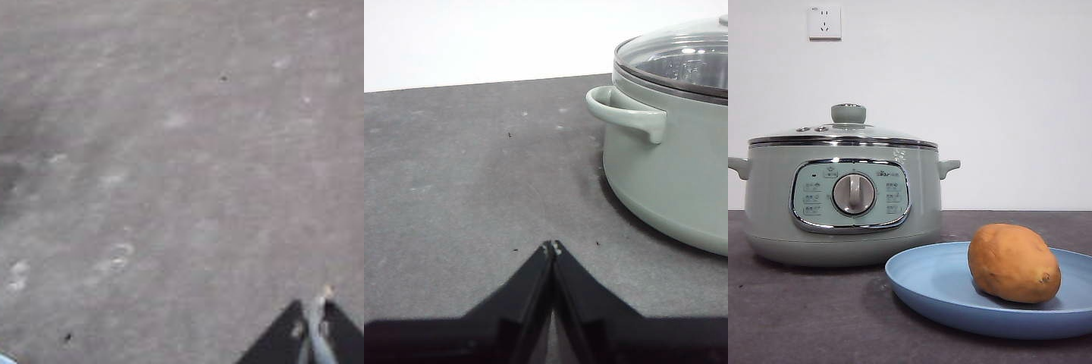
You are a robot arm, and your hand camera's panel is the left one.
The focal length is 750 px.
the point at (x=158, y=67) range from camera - 559 millimetres
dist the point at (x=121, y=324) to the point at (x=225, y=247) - 59 millimetres
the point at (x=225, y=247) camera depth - 358 millimetres
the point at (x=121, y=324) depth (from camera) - 336 millimetres
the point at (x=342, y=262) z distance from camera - 322 millimetres
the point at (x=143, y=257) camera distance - 371 millimetres
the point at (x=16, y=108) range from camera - 565 millimetres
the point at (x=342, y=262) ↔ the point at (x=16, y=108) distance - 317 millimetres
